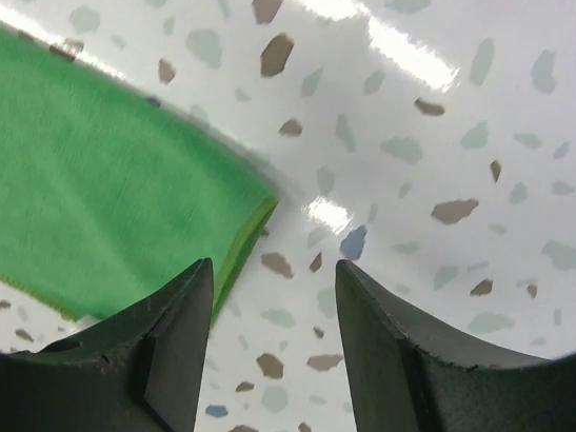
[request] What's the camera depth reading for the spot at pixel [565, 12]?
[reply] Close to 17.5 centimeters.
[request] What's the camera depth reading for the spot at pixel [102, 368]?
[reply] Close to 5.6 centimeters.
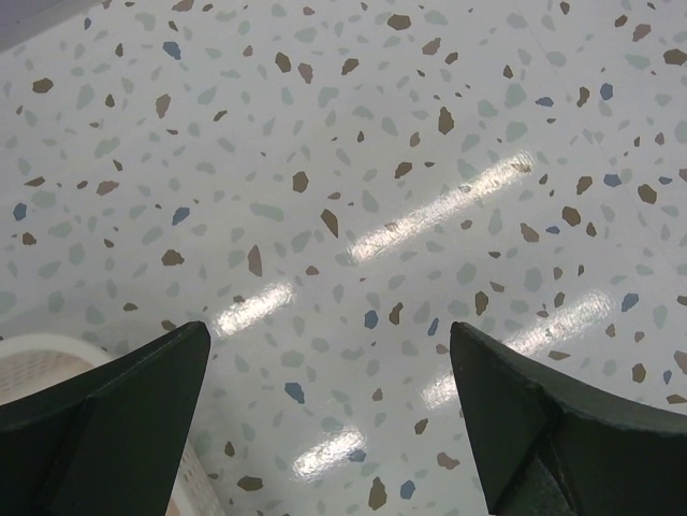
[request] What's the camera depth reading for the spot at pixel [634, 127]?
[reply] Close to 37.1 centimeters.
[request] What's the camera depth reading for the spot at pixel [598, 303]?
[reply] Close to 35.8 centimeters.
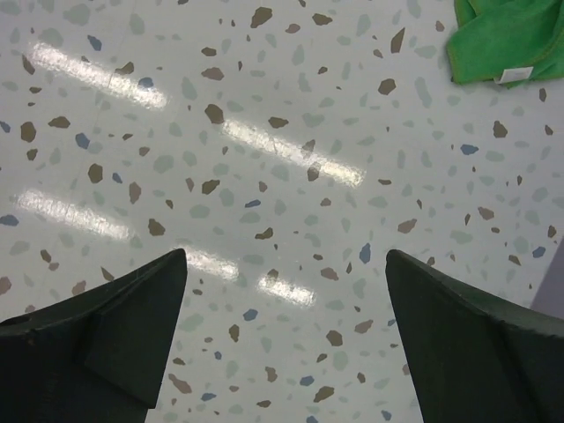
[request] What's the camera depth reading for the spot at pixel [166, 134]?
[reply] Close to 33.6 centimeters.
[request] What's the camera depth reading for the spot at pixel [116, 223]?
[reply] Close to 34.4 centimeters.
